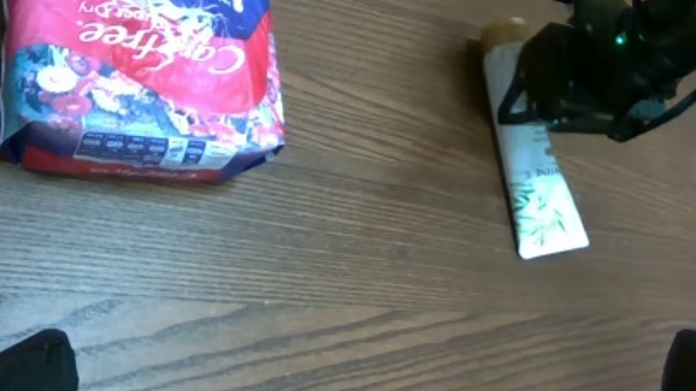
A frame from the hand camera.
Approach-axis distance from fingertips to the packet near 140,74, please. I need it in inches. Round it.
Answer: approximately 7in
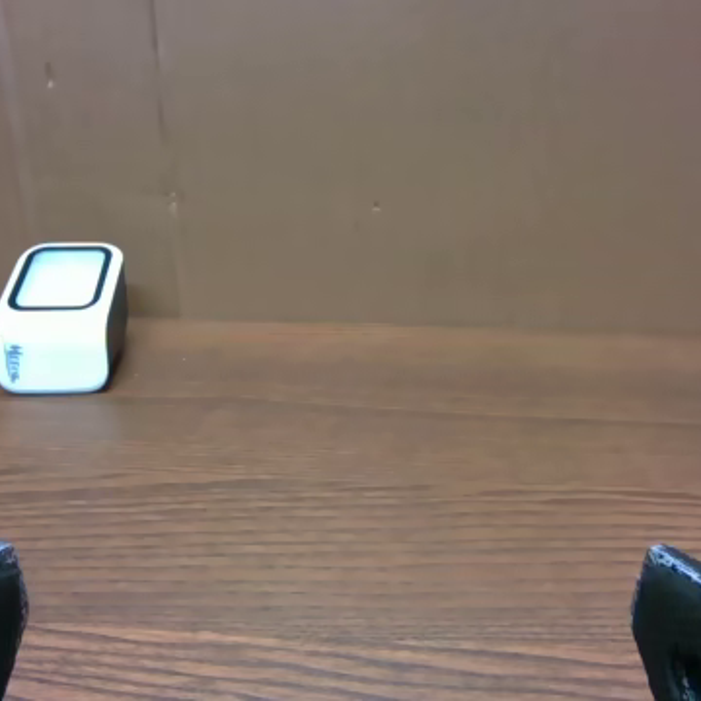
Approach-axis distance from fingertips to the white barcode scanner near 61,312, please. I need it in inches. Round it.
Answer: approximately 15in
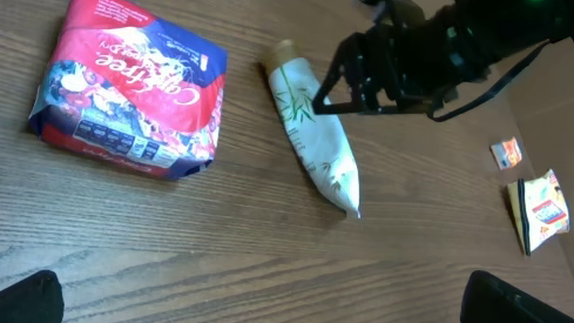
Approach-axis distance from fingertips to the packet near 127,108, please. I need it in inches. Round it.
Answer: approximately 8in
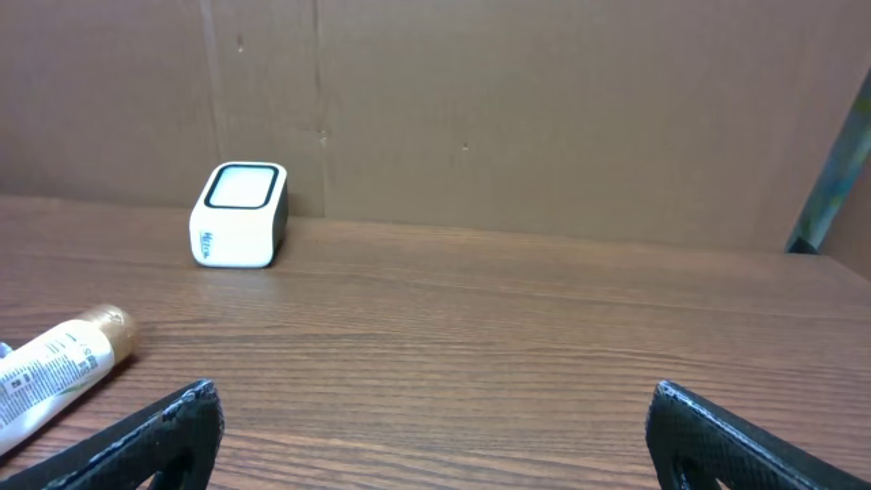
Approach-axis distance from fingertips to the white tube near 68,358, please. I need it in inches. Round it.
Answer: approximately 6in
